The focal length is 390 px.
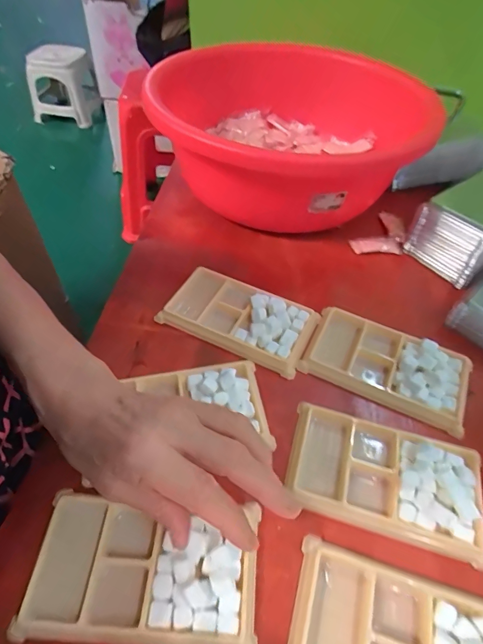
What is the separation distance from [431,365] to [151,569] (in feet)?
0.837

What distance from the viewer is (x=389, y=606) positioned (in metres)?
0.234

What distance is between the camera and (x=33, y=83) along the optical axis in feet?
6.282

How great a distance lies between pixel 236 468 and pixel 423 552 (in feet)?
0.486

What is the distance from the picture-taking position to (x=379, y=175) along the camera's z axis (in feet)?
1.165

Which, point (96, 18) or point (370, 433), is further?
point (96, 18)

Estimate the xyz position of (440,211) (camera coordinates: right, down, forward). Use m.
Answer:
(0.194, -0.108, 0.383)

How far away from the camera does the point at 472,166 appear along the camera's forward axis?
18.36 inches

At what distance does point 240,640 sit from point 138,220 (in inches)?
54.91

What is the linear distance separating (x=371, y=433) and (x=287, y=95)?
45.5 cm

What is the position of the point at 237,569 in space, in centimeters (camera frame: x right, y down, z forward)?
(-0.2, 14.9, 23.5)

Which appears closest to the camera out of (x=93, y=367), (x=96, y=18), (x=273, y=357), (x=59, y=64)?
(x=93, y=367)

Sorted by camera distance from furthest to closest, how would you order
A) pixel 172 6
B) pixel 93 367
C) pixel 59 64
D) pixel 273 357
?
pixel 59 64, pixel 172 6, pixel 273 357, pixel 93 367

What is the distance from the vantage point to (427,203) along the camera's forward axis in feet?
1.284

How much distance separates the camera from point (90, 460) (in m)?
0.216

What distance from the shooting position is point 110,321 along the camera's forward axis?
1.228 feet

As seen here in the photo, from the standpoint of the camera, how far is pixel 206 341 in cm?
35.9

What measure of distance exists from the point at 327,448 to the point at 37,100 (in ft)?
7.651

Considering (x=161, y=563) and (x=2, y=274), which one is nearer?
(x=161, y=563)

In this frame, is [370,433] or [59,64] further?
[59,64]

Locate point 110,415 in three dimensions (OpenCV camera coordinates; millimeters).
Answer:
(-75, 53, 225)

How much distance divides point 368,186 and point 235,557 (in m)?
0.325

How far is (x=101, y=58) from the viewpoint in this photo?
4.787ft
